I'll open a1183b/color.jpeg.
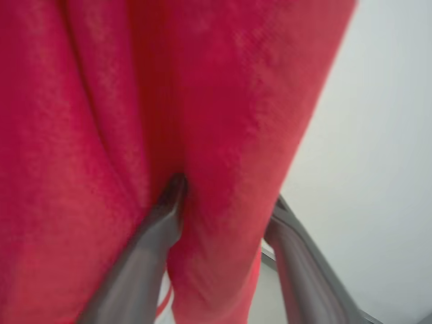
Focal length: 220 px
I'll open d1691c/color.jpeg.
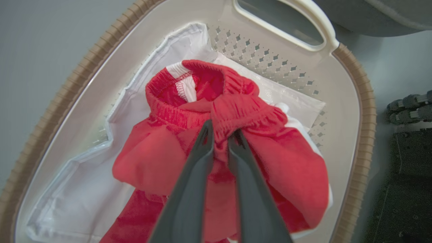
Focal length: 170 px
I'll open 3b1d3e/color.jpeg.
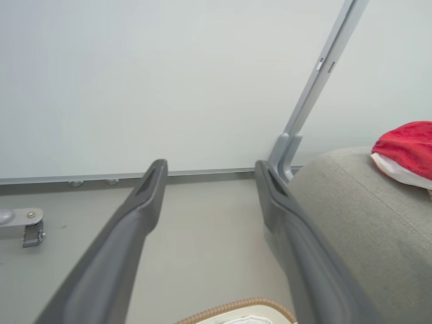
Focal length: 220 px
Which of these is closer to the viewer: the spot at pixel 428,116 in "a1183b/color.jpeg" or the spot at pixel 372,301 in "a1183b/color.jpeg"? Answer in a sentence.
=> Comparing the spot at pixel 428,116 in "a1183b/color.jpeg" with the spot at pixel 372,301 in "a1183b/color.jpeg", the nearer to the camera is the spot at pixel 428,116 in "a1183b/color.jpeg".
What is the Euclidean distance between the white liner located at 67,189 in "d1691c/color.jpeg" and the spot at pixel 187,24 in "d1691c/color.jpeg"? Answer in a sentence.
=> As the crow flies, the white liner located at 67,189 in "d1691c/color.jpeg" to the spot at pixel 187,24 in "d1691c/color.jpeg" is 192 millimetres.
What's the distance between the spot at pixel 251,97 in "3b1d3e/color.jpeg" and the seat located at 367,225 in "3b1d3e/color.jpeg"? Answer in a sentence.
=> The distance of the spot at pixel 251,97 in "3b1d3e/color.jpeg" from the seat located at 367,225 in "3b1d3e/color.jpeg" is about 401 millimetres.
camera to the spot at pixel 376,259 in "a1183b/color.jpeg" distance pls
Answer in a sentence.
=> The spot at pixel 376,259 in "a1183b/color.jpeg" lies at roughly 488 millimetres from the camera.
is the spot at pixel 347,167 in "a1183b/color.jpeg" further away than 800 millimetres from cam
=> No
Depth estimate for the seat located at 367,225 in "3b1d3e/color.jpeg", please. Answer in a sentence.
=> The seat located at 367,225 in "3b1d3e/color.jpeg" has a depth from the camera of 412 millimetres.
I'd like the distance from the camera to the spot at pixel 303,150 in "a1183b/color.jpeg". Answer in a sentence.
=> The estimated depth of the spot at pixel 303,150 in "a1183b/color.jpeg" from the camera is 509 millimetres.
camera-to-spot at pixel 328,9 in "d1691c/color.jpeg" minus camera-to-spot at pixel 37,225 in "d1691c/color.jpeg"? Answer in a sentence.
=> With the spot at pixel 37,225 in "d1691c/color.jpeg" set to zero depth, the spot at pixel 328,9 in "d1691c/color.jpeg" sits at 122 millimetres.
